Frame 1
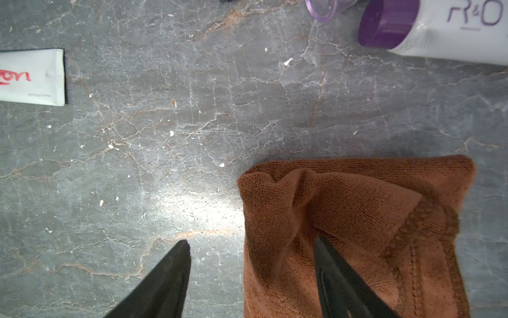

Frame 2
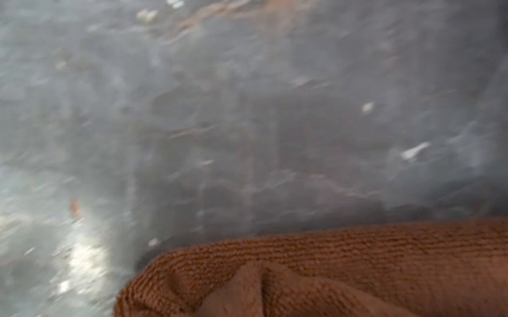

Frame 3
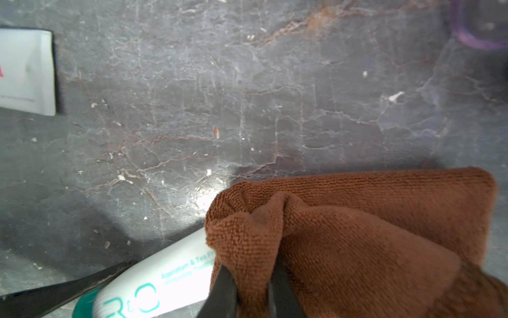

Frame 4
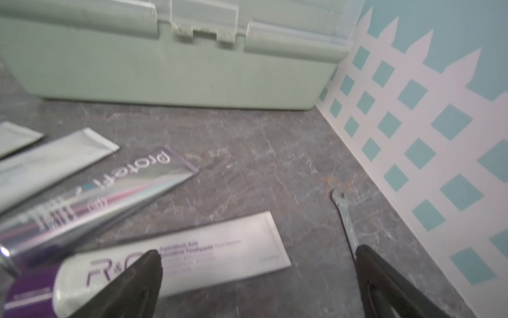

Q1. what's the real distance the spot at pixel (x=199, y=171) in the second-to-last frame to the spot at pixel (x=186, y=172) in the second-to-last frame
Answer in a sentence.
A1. A straight line from the spot at pixel (x=199, y=171) in the second-to-last frame to the spot at pixel (x=186, y=172) in the second-to-last frame would be 0.008 m long.

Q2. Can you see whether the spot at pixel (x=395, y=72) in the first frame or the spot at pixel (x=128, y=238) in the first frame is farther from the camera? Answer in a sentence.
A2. Looking at the spot at pixel (x=395, y=72) in the first frame and the spot at pixel (x=128, y=238) in the first frame, the one further back is the spot at pixel (x=128, y=238) in the first frame.

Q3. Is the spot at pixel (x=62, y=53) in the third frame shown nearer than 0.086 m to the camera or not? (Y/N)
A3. N

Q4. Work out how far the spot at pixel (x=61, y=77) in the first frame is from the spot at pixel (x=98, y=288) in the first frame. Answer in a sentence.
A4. The 3D distance between the spot at pixel (x=61, y=77) in the first frame and the spot at pixel (x=98, y=288) in the first frame comes to 0.202 m.

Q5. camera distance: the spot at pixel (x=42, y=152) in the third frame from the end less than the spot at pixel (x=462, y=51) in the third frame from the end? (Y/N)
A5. Y

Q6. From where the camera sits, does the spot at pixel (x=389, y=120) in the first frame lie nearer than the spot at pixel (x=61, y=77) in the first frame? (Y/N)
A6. Y

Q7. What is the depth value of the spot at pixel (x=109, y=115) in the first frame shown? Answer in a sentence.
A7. Judging by eye, the spot at pixel (x=109, y=115) in the first frame shown is 0.168 m from the camera.

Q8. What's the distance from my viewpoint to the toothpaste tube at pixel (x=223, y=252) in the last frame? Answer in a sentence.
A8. Measured from the camera, the toothpaste tube at pixel (x=223, y=252) in the last frame is 0.151 m away.

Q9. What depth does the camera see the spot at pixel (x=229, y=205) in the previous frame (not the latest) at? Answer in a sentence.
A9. From where the picture was taken, the spot at pixel (x=229, y=205) in the previous frame (not the latest) is about 0.094 m away.

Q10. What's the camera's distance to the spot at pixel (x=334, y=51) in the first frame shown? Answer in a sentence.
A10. The estimated depth of the spot at pixel (x=334, y=51) in the first frame shown from the camera is 0.136 m.

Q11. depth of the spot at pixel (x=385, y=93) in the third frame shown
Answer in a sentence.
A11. The camera is separated from the spot at pixel (x=385, y=93) in the third frame shown by 0.096 m.

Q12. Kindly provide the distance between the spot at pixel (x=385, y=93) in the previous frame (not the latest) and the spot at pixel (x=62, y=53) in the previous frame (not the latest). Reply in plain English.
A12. Straight-line distance, the spot at pixel (x=385, y=93) in the previous frame (not the latest) to the spot at pixel (x=62, y=53) in the previous frame (not the latest): 0.199 m.

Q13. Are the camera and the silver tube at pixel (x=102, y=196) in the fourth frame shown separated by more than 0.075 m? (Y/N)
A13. Y

